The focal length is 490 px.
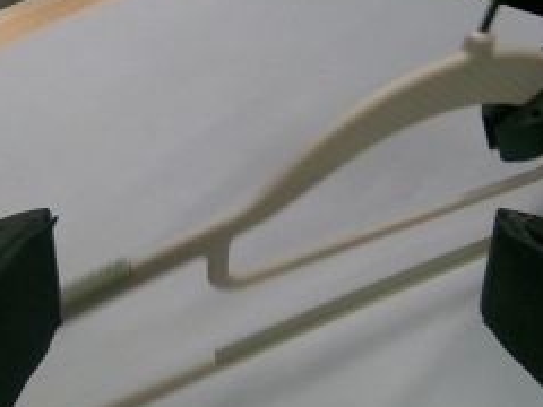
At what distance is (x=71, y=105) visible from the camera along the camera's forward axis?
340mm

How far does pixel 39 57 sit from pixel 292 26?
0.708 ft

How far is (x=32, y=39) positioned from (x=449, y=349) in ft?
1.257

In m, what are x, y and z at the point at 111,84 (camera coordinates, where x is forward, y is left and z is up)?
(0.360, 0.121, 0.090)

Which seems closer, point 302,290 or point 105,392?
point 105,392

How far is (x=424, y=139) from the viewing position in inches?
13.53

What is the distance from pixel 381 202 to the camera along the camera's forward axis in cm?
30.1

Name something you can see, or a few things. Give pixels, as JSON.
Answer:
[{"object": "cream hanger", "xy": [372, 125]}]

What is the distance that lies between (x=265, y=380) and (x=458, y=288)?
114 millimetres

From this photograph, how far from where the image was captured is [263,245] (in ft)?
0.892

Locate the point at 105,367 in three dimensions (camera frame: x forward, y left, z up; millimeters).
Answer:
(217, 76, -75)

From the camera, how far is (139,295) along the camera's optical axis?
0.799 ft

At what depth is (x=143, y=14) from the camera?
43.3 centimetres

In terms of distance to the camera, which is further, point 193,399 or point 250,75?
point 250,75

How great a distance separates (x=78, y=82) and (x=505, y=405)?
0.335m

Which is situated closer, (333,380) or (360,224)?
(333,380)

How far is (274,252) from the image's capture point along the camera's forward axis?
270 mm

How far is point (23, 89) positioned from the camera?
1.142 ft
